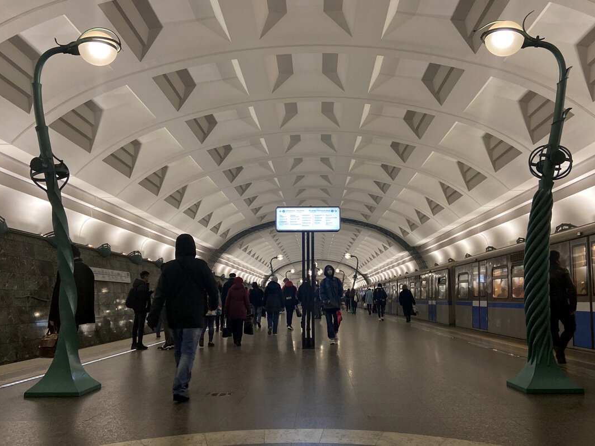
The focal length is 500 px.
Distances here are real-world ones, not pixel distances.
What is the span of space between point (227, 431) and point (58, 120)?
10094mm

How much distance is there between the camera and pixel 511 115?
43.8 feet

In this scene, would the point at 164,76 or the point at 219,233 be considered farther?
the point at 219,233

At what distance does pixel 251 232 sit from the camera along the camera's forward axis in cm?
3347

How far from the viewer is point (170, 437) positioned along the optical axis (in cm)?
390

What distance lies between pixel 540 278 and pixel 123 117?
11.0 m

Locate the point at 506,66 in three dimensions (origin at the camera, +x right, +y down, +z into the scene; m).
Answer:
(4.36, -3.27, 10.65)

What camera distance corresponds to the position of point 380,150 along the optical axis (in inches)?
758

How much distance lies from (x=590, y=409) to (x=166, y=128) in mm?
12166

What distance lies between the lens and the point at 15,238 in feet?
34.5

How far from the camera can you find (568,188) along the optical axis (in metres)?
14.1

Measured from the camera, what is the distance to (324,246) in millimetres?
53639

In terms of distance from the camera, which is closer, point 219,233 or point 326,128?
point 326,128

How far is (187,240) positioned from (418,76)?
994 cm

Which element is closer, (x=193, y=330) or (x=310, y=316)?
(x=193, y=330)

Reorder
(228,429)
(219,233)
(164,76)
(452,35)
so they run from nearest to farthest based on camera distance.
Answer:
(228,429) → (452,35) → (164,76) → (219,233)

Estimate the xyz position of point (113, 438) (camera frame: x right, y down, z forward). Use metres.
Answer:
(-1.43, 1.69, 3.91)

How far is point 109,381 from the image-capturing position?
6.82 metres

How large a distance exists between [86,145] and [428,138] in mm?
10094

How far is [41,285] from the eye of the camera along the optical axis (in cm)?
1123

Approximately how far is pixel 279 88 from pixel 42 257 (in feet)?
23.5

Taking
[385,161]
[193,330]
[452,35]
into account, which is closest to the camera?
[193,330]

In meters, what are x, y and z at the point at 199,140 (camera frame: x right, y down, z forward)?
(-3.11, -2.62, 15.95)
